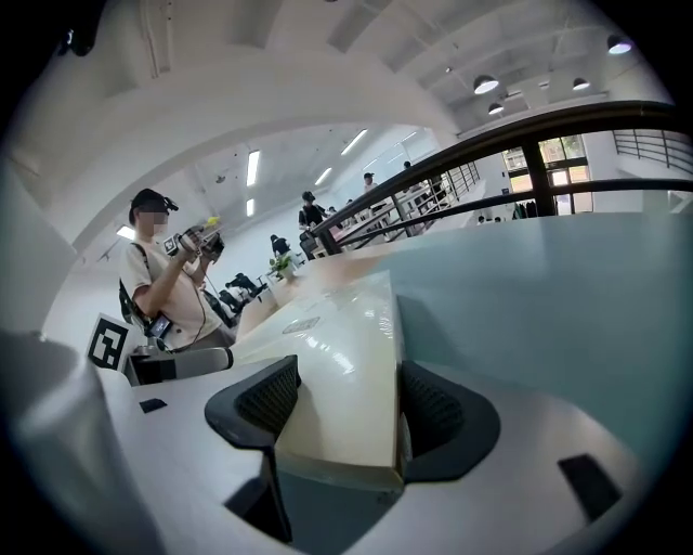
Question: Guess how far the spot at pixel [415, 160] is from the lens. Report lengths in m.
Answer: ~3.99 m

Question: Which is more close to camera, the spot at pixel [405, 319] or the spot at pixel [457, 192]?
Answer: the spot at pixel [405, 319]

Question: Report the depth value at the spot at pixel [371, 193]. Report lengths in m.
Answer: ~0.72 m

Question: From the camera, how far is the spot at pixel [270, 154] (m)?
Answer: ~3.36 m

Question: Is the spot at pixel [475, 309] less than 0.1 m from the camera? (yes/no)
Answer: no

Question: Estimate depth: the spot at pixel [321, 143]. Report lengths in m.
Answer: ~4.01 m

